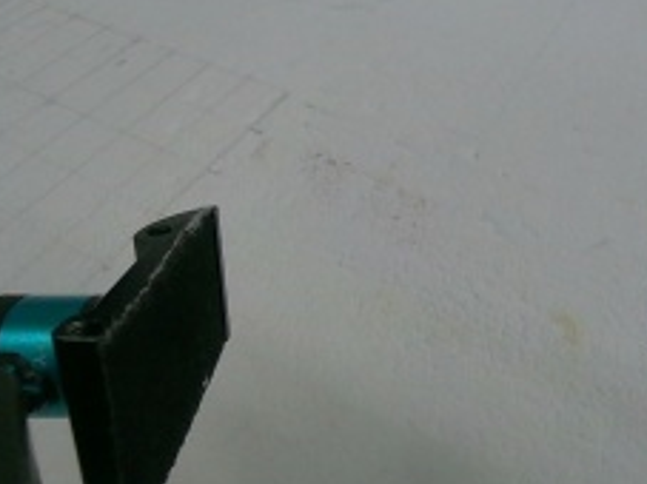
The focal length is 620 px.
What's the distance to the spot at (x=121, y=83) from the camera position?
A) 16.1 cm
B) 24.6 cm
B) 24.6 cm
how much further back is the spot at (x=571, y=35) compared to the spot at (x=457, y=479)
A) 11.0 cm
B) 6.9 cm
A) 11.0 cm
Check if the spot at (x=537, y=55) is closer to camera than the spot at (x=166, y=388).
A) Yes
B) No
B) No
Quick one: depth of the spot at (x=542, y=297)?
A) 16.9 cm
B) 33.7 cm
A) 16.9 cm
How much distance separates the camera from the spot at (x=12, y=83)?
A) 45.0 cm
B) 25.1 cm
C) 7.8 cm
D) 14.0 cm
B) 25.1 cm
